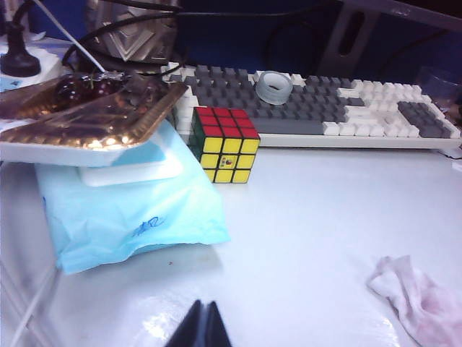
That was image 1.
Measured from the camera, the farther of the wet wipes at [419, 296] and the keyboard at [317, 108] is the keyboard.
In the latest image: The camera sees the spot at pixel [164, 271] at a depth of 249 millimeters.
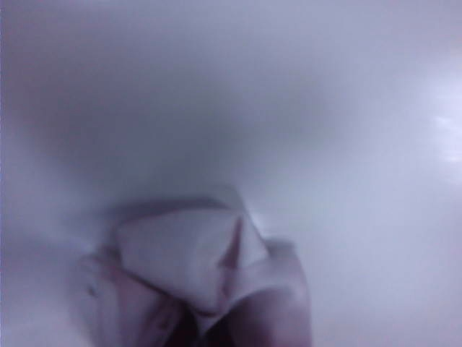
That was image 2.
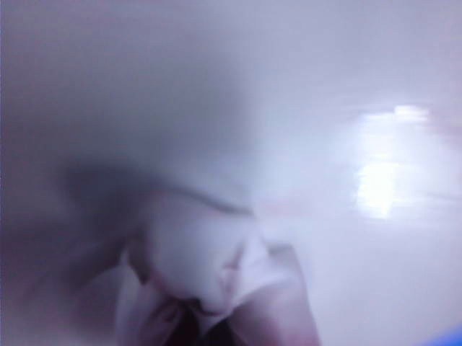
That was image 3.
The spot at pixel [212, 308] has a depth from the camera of 103 millimeters.
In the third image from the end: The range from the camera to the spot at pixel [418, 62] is 614 millimeters.
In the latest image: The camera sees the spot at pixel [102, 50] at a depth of 92 millimeters.
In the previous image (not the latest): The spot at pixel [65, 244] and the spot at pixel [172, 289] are 41 millimeters apart.
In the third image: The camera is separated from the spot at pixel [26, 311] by 107 millimeters.
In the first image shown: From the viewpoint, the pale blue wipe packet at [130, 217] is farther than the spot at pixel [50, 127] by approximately 37 millimeters.
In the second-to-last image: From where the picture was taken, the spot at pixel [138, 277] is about 111 millimeters away.
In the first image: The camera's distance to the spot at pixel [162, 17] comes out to 420 millimeters.
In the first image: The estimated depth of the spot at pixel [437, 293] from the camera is 285 millimeters.
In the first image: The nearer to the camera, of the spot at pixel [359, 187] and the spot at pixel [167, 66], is the spot at pixel [359, 187].
